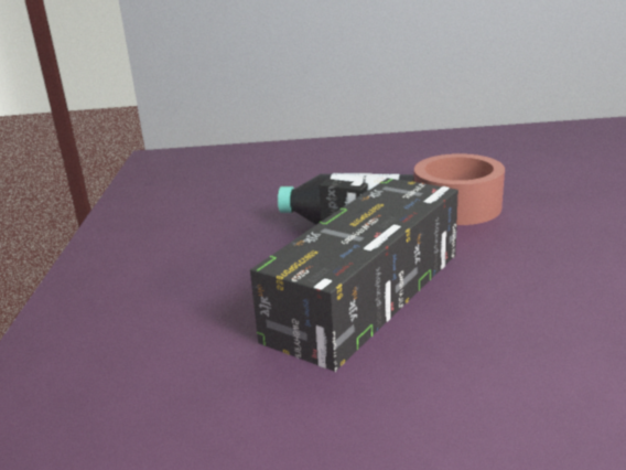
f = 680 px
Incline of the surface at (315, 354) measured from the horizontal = 90 deg
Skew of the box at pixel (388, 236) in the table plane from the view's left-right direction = 56 deg
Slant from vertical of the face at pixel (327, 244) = 90 deg
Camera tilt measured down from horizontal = 25 deg
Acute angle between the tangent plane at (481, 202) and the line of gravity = 0 deg
